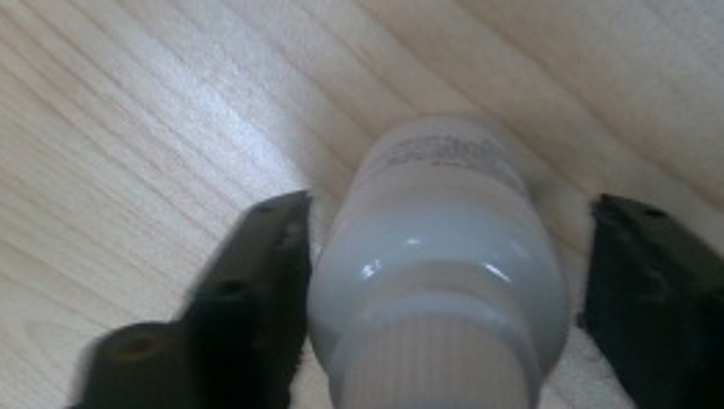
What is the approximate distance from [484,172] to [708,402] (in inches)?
1.50

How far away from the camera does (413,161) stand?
0.077 meters

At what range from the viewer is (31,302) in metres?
0.134

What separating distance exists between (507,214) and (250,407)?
38mm

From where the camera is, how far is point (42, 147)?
4.77 inches

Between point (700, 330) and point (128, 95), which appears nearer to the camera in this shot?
point (700, 330)

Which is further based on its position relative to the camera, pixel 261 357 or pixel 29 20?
pixel 29 20

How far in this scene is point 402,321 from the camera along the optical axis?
60 millimetres

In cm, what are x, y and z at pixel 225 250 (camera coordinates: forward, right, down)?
(8.0, -1.8, 0.6)

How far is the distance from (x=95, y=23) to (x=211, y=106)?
2.5 cm

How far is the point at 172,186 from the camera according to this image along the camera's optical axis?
4.75 inches

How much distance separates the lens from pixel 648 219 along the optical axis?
0.084m

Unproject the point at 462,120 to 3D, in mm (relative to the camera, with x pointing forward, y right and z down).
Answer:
(109, 18, -15)

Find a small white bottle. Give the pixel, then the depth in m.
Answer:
(437,277), 0.063 m

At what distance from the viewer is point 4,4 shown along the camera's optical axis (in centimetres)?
11.3

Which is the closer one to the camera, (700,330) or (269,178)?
(700,330)

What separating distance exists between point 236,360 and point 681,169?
0.086 metres

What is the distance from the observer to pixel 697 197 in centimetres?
10.9
